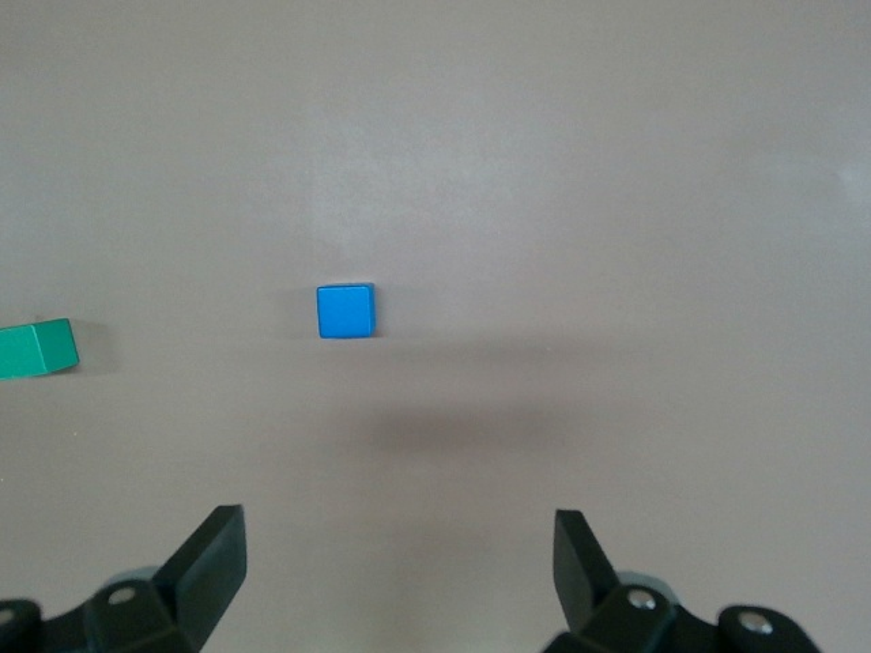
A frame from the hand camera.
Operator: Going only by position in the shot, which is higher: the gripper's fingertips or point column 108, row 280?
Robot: point column 108, row 280
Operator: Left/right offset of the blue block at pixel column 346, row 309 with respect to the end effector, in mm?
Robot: left 74 millimetres
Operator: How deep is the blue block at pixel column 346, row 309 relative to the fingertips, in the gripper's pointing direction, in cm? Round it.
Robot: 34 centimetres
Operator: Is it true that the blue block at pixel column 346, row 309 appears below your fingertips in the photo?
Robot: no
